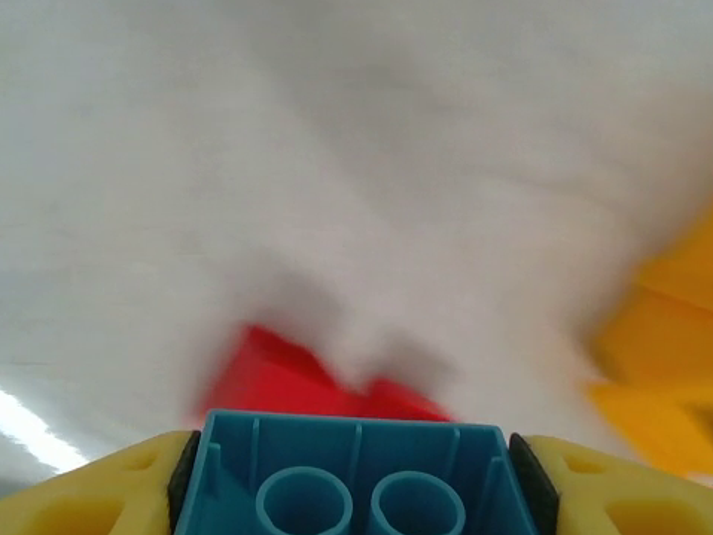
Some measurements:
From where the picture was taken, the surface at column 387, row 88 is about 18.4 cm away.
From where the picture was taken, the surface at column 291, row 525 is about 8.7 cm away.
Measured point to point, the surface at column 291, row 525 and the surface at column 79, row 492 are 3.1 cm apart.
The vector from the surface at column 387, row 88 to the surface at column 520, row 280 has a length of 8.8 cm.
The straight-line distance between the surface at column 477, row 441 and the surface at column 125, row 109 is 12.9 cm.
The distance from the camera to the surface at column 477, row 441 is 9.2 cm.
